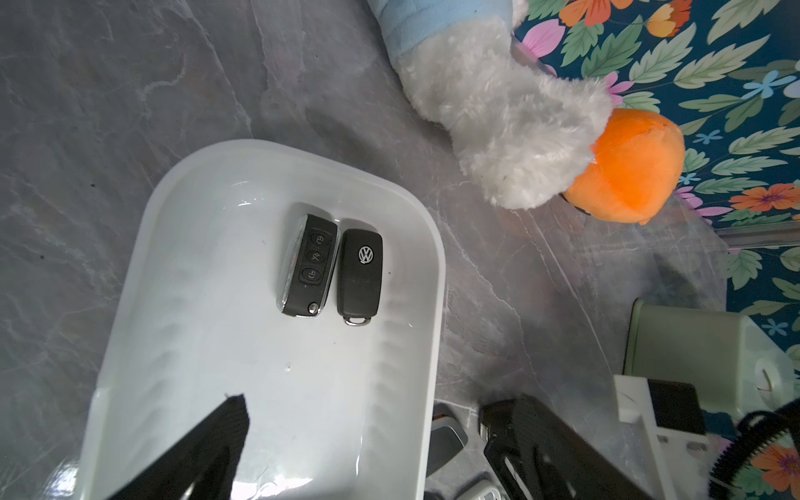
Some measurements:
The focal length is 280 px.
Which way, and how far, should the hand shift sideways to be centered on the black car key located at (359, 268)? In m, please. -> left: 0.02
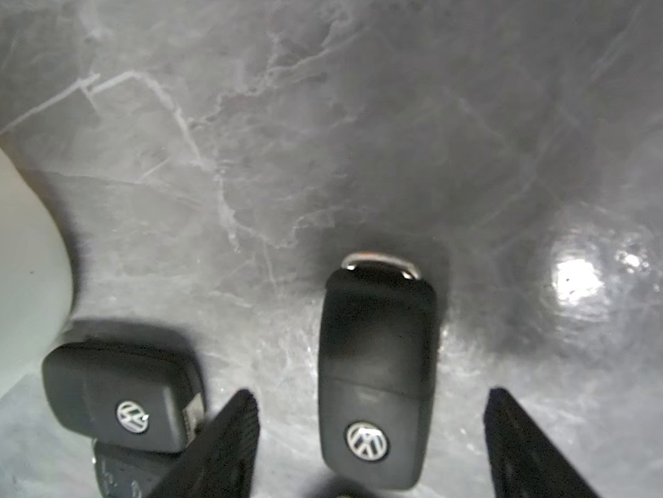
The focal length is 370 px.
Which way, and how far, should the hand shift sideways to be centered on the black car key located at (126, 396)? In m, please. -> left: 0.08
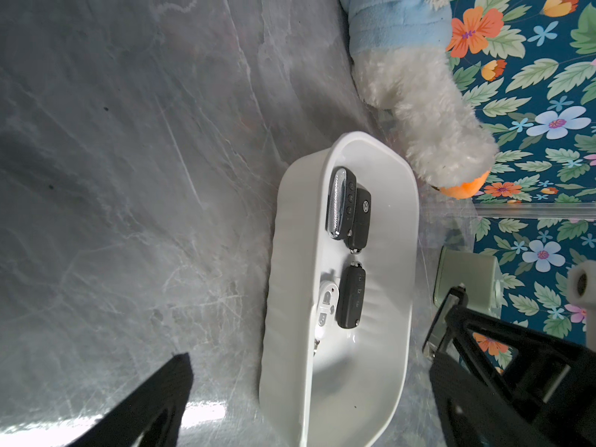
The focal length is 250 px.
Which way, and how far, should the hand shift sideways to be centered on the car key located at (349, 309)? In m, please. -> right: 0.04
